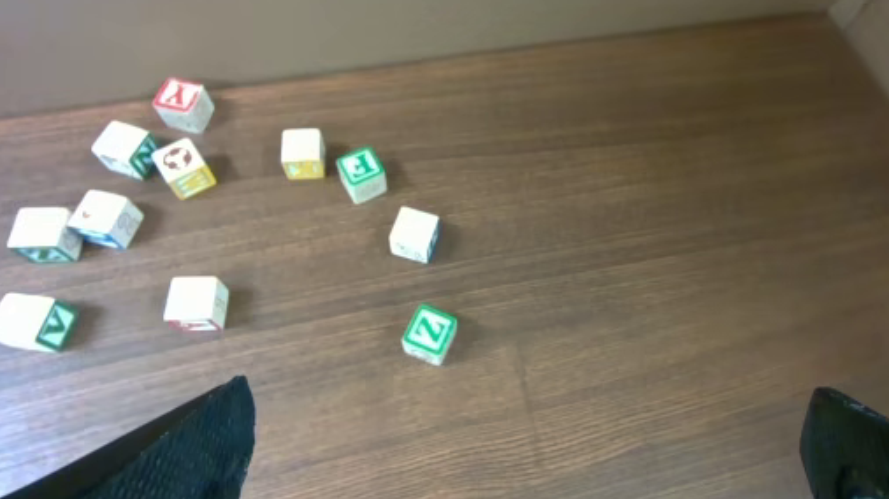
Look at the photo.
What's the actual width across the loose cubes?
3.4 cm

